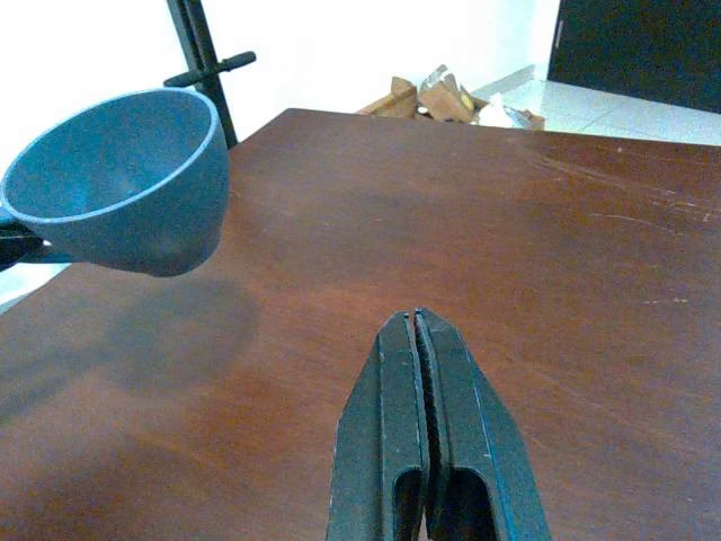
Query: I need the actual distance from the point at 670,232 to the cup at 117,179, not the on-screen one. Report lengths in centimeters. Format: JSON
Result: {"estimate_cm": 35.1}
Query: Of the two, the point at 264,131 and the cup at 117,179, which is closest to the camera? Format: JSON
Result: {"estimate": "cup at 117,179"}
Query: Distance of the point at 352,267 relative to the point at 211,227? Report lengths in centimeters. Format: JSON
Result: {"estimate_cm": 12.4}
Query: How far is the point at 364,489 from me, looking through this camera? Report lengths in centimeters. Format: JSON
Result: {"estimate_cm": 6.2}
